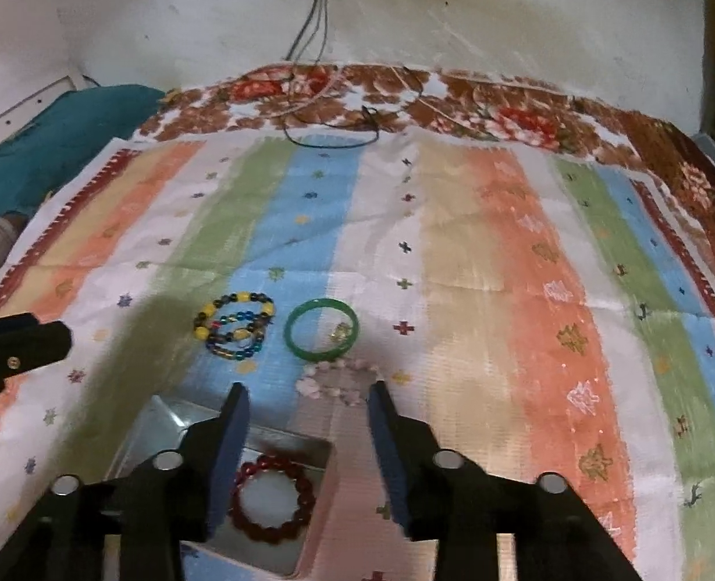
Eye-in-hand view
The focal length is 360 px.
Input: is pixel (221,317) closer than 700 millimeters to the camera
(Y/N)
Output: Y
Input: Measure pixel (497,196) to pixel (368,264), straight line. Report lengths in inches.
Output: About 10.5 inches
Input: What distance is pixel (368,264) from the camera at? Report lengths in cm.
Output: About 39.9 centimeters
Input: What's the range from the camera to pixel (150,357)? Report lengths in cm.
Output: About 31.4 centimeters
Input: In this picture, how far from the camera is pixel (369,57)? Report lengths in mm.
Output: About 810 millimeters
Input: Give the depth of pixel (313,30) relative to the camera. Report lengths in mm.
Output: About 765 millimeters
